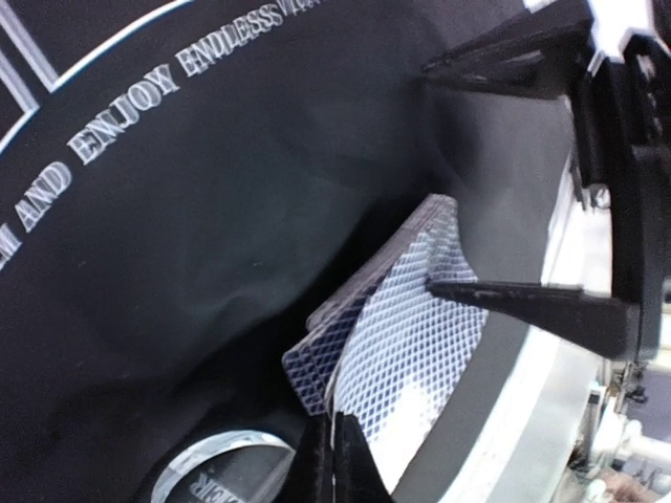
The spot at pixel column 526, row 297 appears at a camera distance of 4.3 inches.
Of the spot at pixel column 301, row 158 and the spot at pixel column 434, row 197, the lower depth value goes to the spot at pixel column 301, row 158.
The spot at pixel column 38, row 179 and the spot at pixel column 441, row 60 differ in depth, and the closer of them is the spot at pixel column 38, row 179.
